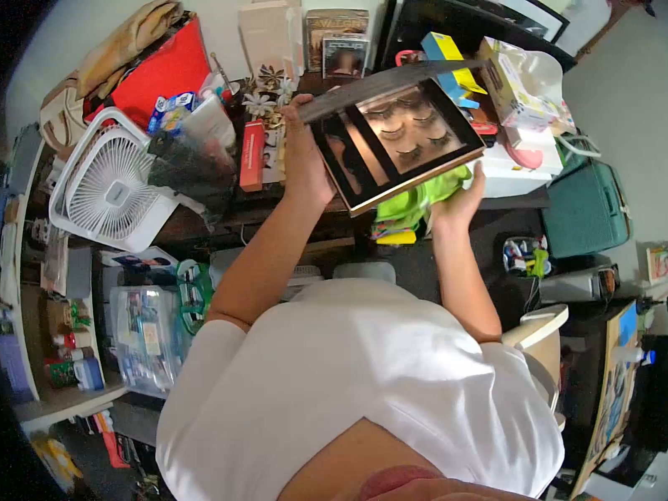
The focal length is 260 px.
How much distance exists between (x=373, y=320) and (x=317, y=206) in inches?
5.60

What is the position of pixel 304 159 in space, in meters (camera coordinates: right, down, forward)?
(-0.032, -0.094, 0.256)

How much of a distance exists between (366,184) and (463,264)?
0.183 meters

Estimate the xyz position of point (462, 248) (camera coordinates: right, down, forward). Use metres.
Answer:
(0.175, -0.002, 0.319)

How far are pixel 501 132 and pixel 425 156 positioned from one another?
37.4 centimetres

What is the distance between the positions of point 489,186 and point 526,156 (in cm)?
16.5

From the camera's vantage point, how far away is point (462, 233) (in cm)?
31.7

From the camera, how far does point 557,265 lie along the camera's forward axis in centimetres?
126.9

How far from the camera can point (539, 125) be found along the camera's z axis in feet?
1.096

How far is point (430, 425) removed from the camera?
0.516 ft

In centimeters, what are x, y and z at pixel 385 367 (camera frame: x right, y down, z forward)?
(4.3, 10.3, 20.5)

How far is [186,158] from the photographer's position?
415 millimetres

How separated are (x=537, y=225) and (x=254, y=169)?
65.52 inches

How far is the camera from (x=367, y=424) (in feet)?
0.541

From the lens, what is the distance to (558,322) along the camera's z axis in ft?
2.110

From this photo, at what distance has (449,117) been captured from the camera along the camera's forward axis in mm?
242

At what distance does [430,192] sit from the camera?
299mm
